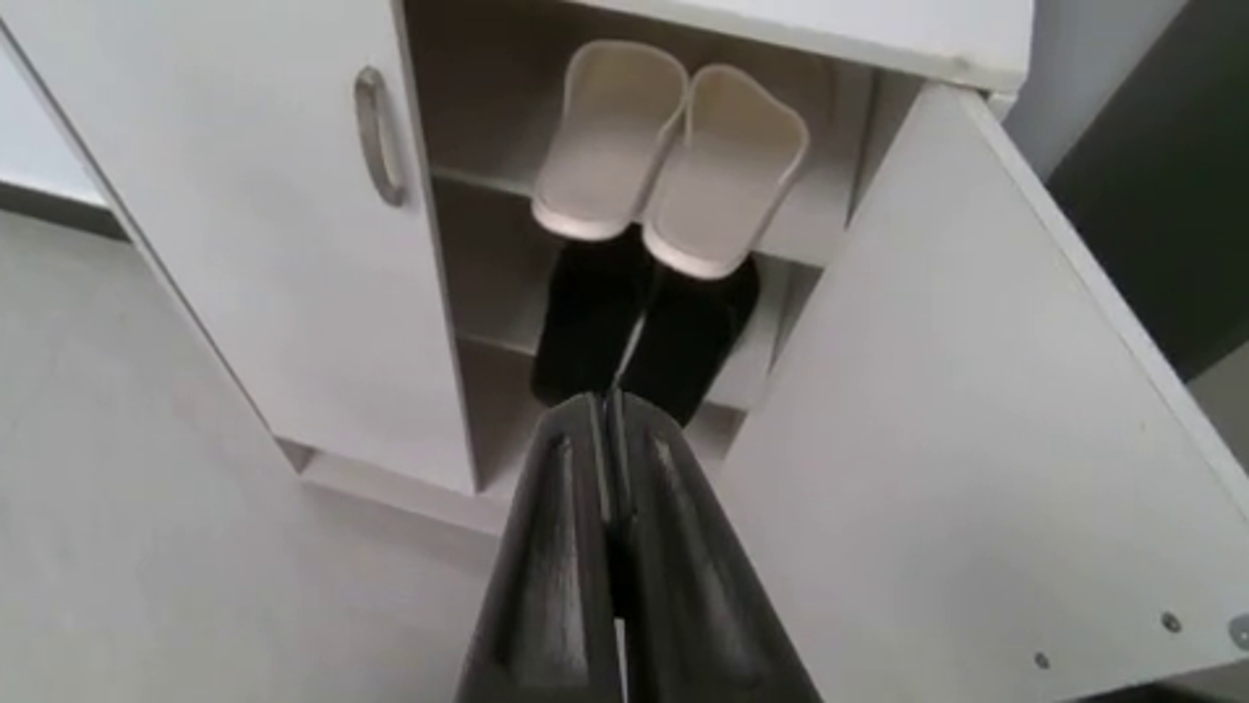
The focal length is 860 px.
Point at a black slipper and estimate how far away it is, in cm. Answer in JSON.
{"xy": [604, 270], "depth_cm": 86.4}
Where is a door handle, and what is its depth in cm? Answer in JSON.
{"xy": [372, 87], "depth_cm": 47.9}
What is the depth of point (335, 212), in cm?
60.6
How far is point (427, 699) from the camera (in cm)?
114.8
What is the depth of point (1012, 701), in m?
0.473
